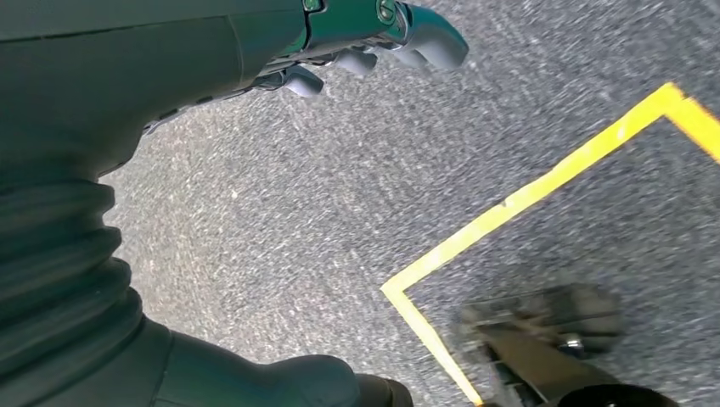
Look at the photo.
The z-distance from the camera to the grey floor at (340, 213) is 19.6 inches.
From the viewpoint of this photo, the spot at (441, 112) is 16.8 inches away.
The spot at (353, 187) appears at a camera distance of 19.2 inches.
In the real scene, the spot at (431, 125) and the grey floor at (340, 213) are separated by 6.5 inches, point to point.
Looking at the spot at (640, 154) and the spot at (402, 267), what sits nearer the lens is the spot at (640, 154).
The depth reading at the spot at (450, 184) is 16.7 inches.
